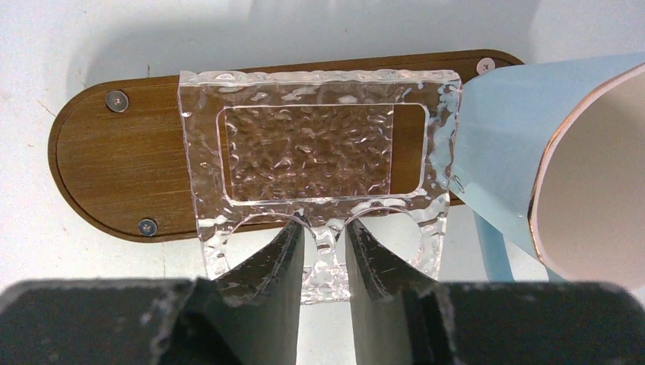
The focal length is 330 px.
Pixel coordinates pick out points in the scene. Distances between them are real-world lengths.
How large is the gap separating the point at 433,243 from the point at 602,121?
3.47 inches

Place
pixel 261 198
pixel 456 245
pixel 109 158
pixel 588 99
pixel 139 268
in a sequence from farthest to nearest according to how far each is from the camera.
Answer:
pixel 456 245
pixel 139 268
pixel 109 158
pixel 261 198
pixel 588 99

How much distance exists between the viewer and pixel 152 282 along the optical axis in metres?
0.035

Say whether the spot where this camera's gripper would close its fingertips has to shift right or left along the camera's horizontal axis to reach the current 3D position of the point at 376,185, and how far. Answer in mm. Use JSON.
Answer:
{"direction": "right", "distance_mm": 21}

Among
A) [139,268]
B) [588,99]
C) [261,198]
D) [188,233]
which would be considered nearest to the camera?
[588,99]

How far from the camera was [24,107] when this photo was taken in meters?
0.201

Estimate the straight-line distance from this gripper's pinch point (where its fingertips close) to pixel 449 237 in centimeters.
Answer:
15.5

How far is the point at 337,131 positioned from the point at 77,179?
0.552 feet

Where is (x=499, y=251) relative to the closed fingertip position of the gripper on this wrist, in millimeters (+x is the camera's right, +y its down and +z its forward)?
(98, 20, 32)

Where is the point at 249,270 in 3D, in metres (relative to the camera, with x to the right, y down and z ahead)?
(-0.020, 0.022, 0.085)

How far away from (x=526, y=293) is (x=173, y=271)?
0.259 m

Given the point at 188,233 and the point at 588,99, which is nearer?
the point at 588,99

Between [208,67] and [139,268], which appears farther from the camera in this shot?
[139,268]

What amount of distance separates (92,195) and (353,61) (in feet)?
0.576

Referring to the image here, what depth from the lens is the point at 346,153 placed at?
0.408 ft

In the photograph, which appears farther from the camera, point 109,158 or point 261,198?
point 109,158

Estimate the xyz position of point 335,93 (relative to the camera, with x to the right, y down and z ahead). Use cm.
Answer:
(0.4, -3.2, 11.5)

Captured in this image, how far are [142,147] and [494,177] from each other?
18.4 centimetres

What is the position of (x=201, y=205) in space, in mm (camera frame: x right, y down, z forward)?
(-47, 8, 124)

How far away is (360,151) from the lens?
0.408 feet

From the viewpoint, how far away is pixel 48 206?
0.222 m

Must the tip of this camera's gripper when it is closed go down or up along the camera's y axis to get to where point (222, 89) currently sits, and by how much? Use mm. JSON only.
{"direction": "up", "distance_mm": 49}

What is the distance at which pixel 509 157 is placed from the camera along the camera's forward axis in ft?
0.374

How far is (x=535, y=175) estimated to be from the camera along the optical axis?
101 mm

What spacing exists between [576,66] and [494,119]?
3.1 centimetres

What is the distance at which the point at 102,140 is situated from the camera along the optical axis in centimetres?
18.7

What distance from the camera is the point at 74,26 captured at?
0.191m
